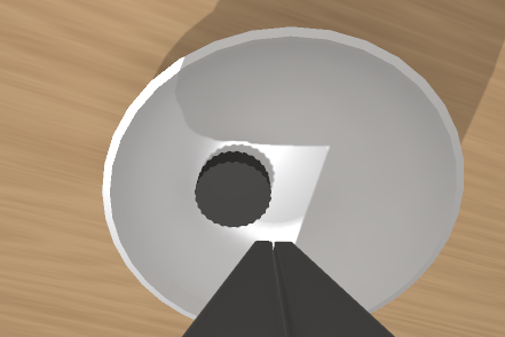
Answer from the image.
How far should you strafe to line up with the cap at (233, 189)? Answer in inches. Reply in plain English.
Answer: Compared with the fingertips, the cap at (233, 189) sits off to the side by 0.6 in to the left.
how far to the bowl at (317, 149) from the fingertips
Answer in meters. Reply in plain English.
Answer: Distance from the claw tips to the bowl at (317, 149) is estimated at 0.068 m.
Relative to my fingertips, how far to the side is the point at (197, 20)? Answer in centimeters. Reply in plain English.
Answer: The left/right gap between the gripper fingers and the point at (197, 20) measures 3.1 cm to the left.
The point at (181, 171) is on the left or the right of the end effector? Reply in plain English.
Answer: The point at (181, 171) is positioned to the gripper's left.
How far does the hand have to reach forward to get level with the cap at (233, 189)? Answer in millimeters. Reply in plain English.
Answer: Measured along the approach axis, the fingertips are short of the cap at (233, 189) by 48 mm.
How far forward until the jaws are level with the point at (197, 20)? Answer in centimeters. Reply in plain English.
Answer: The approach depth from the fingertips to the point at (197, 20) is about 6.7 cm.
